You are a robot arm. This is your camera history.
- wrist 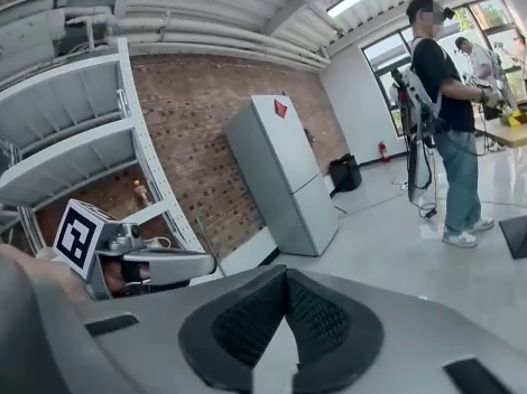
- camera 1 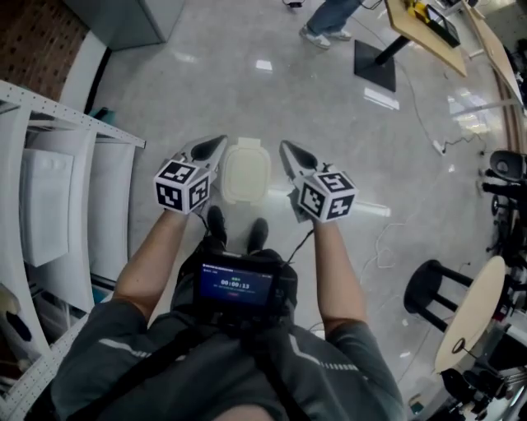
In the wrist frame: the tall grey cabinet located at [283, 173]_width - 0.70 m
